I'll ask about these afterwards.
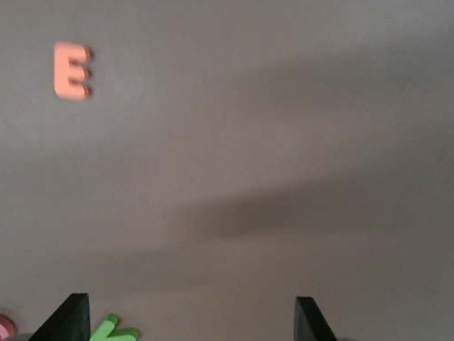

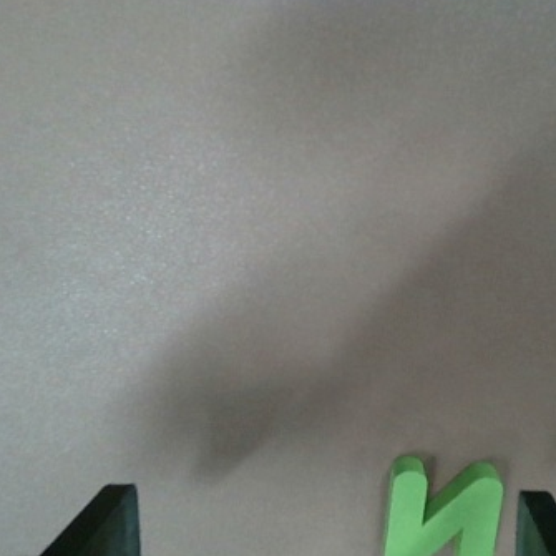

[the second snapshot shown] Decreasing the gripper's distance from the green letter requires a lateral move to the right.
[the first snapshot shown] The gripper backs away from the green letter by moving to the right.
